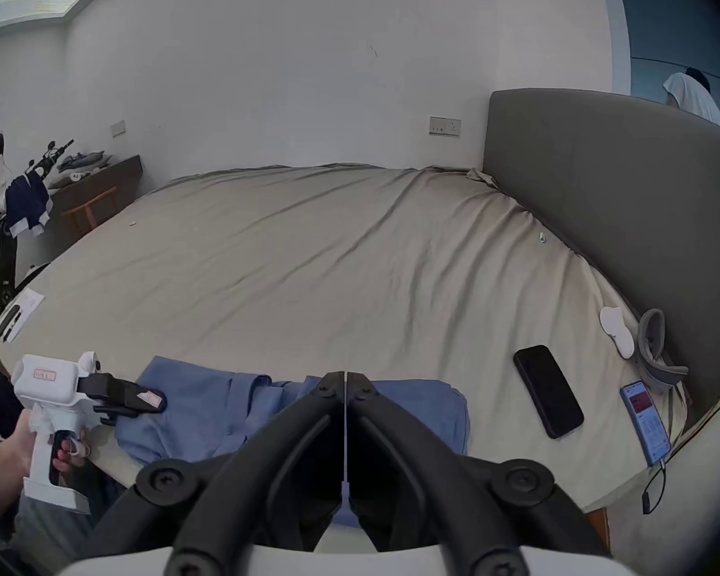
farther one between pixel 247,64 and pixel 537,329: Pixel 247,64.
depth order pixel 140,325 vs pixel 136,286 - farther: Pixel 136,286.
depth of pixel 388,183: 103.2 cm.
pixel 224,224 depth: 69.6 cm.
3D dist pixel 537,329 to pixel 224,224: 84.1 cm.
